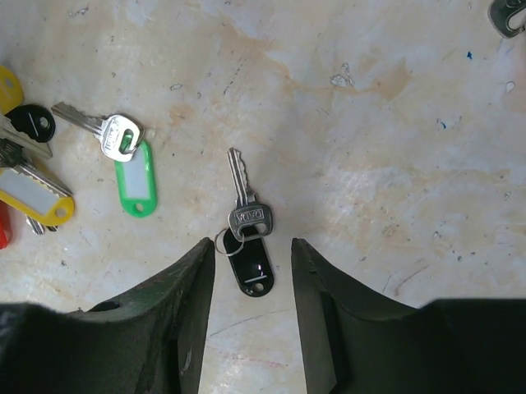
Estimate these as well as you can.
To find the small key seen at 110,129 in a copy of this photo rotated 180 degrees, should you look on the left or right?
Right

Which half of the frame is the worse place to drop a tool that must not touch the small key seen at 110,129, right or left?
Left

Suppose the yellow-tagged key seen at 15,90 gets towed away from the green-tagged key seen at 136,176. Which side of the yellow-tagged key seen at 15,90 is at the back, left or right?
Right

Copying the photo's arrangement of the green-tagged key seen at 136,176 and the yellow-tagged key seen at 15,90 onto a shelf, which side would the green-tagged key seen at 136,176 occupy, right or left?
Right

Sweeping a ruler's edge top-to-bottom across the picture, which object does it meet first, the yellow-tagged key seen at 15,90 or the green-tagged key seen at 136,176?
The yellow-tagged key

